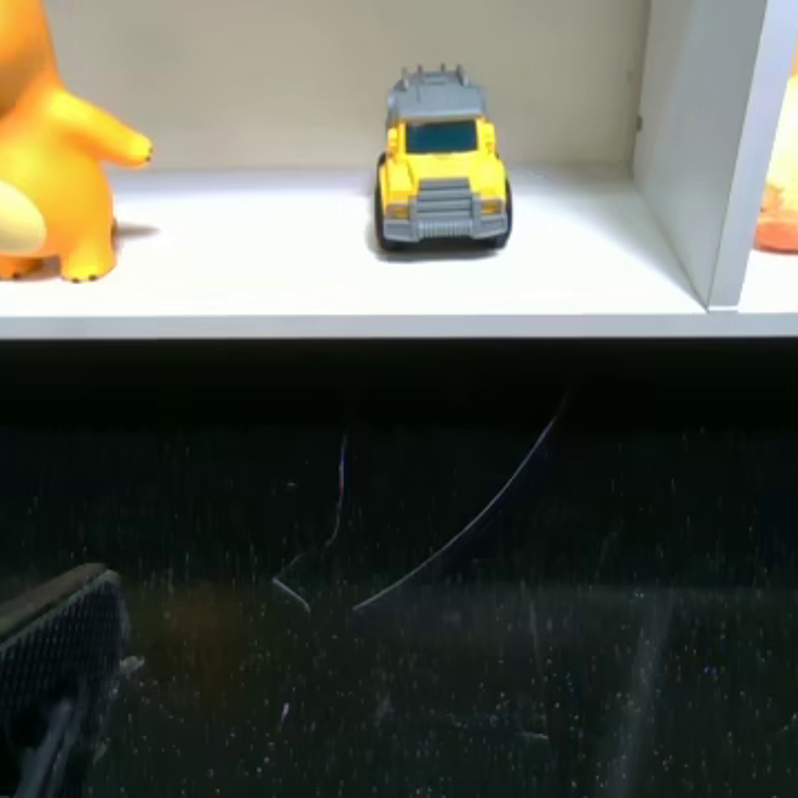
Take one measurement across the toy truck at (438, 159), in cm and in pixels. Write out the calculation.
Actual size ~ 5.4 cm
Edge pixels: (380, 159), (499, 159)
Size in the image = 499 - 380 = 119 px
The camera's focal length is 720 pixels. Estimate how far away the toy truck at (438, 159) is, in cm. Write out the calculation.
Distance = focal length * actual size / size in the image = 720 * 5.4 / 119 = 32.7 cm
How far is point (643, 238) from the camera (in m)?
0.348
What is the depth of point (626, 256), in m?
0.331
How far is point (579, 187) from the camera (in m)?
0.411
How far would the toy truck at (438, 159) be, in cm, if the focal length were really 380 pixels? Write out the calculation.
Distance = focal length * actual size / size in the image = 380 * 5.4 / 119 = 17.2 cm
